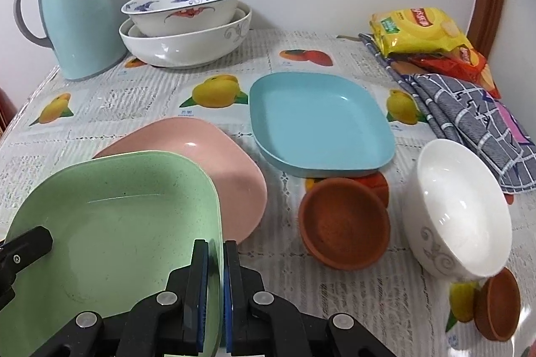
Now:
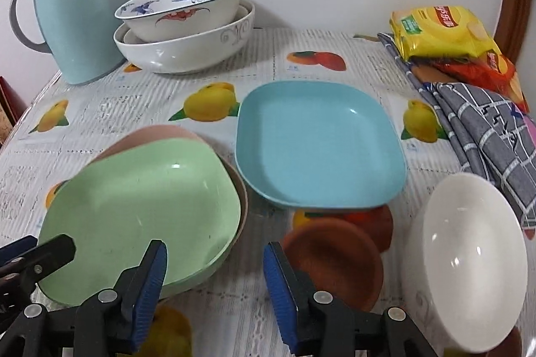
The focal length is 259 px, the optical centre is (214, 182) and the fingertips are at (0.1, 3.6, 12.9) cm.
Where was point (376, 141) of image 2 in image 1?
[366, 122]
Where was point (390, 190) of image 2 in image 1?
[384, 157]
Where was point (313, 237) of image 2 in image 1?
[328, 193]
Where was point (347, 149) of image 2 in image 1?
[342, 128]
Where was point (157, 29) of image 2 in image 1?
[164, 25]
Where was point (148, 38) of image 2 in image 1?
[153, 33]
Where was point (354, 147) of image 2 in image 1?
[348, 127]
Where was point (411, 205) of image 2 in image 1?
[401, 173]
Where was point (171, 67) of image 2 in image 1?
[176, 60]
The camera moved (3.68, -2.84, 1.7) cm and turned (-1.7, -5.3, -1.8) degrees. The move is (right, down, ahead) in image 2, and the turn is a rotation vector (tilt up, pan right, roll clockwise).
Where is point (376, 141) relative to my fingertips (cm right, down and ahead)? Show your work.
Match in image 1: (366, 122)
Lens distortion: too large to triangulate
Estimated depth ≈ 19.8 cm
Right of the camera ≈ 14.6 cm
Down from the camera ≈ -3.7 cm
Offset = (right, down, depth) − fingertips = (14.6, -3.7, 19.8) − (0.1, 3.6, 12.9) = (14.5, -7.3, 6.9) cm
Between the fingers? no
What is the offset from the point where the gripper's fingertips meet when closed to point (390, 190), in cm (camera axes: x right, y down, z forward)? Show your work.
Match in image 1: (384, 157)
Lens distortion: too large to triangulate
Estimated depth ≈ 16.1 cm
Right of the camera ≈ 13.2 cm
Down from the camera ≈ 0.6 cm
Offset = (right, down, depth) − fingertips = (13.2, 0.6, 16.1) − (0.1, 3.6, 12.9) = (13.1, -3.0, 3.2) cm
Between the fingers? no
